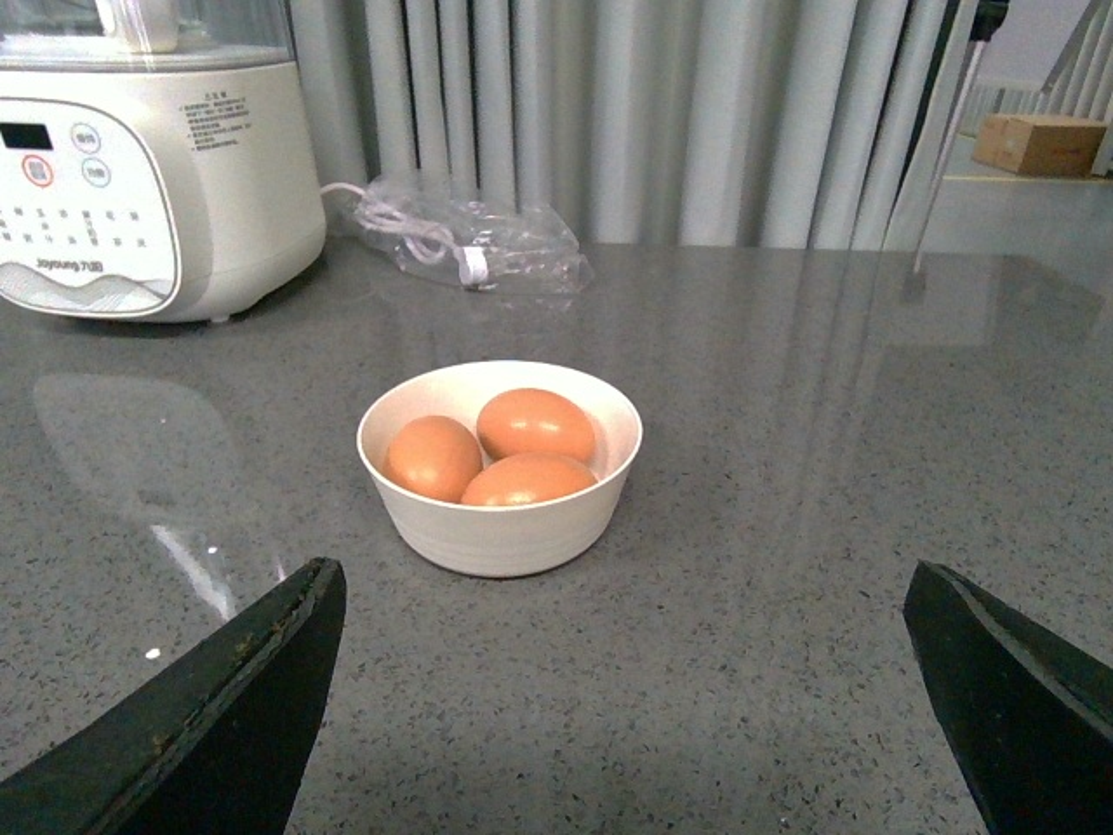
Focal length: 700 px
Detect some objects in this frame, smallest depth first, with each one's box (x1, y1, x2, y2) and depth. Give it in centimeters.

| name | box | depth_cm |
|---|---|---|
| white bowl | [357, 360, 643, 578] | 25.8 |
| brown egg | [461, 452, 596, 506] | 26.8 |
| brown egg | [381, 416, 482, 503] | 28.5 |
| brown egg | [477, 388, 596, 464] | 31.7 |
| white kitchen appliance | [0, 0, 325, 322] | 41.0 |
| clear plastic bag | [339, 172, 593, 294] | 60.3 |
| gray curtain | [292, 0, 976, 249] | 65.7 |

